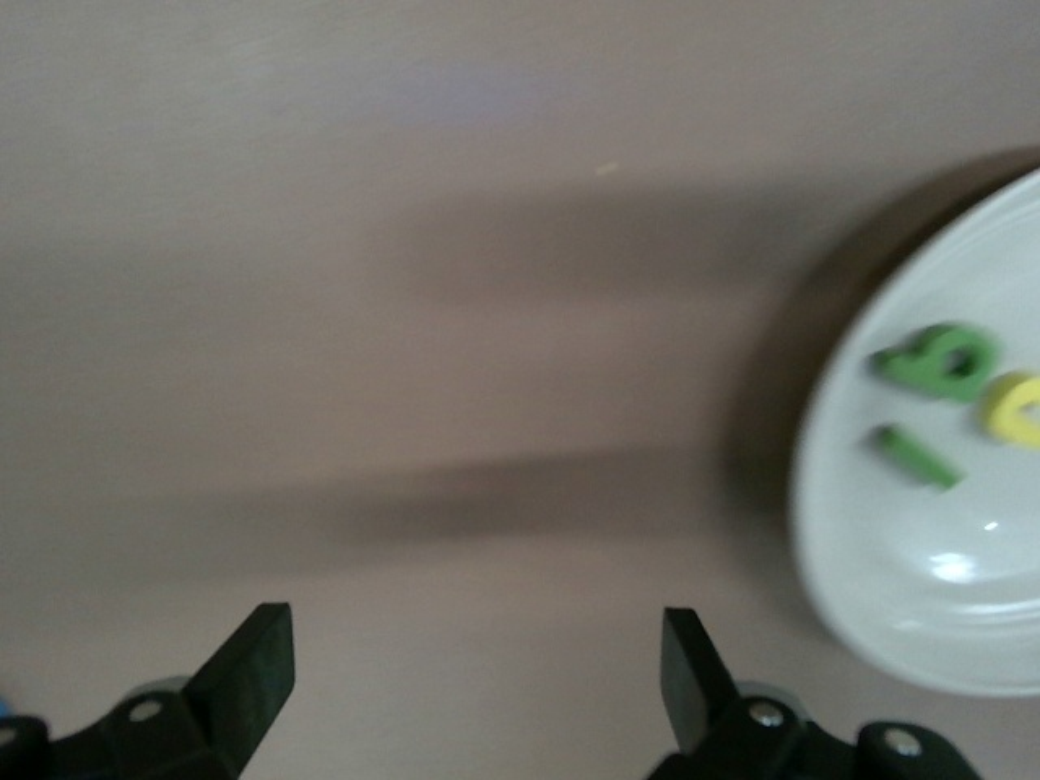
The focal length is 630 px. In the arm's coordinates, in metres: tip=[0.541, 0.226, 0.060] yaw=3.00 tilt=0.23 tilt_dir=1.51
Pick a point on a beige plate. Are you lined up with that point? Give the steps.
Beige plate: at (910, 602)
Where the gripper would land: (488, 496)
Error right in the image: about 0.160 m
Error up in the image: about -0.045 m
Image right, in the arm's axes = (cos(yaw), sin(yaw)) = (cos(3.00), sin(3.00)) = (-0.990, 0.141)
Image up, in the arm's axes = (-sin(yaw), cos(yaw)) = (-0.141, -0.990)
Move = error right * image right + error up * image up = 0.160 * (-0.990, 0.141) + (-0.045) * (-0.141, -0.990) = (-0.152, 0.067) m
Target = tip + move = (0.541, 0.226) + (-0.152, 0.067) = (0.389, 0.293) m
Distance to move = sqrt((-0.152)^2 + 0.067^2) = 0.166 m
Lined up (within 0.02 m)? 0.166 >= 0.02, so no
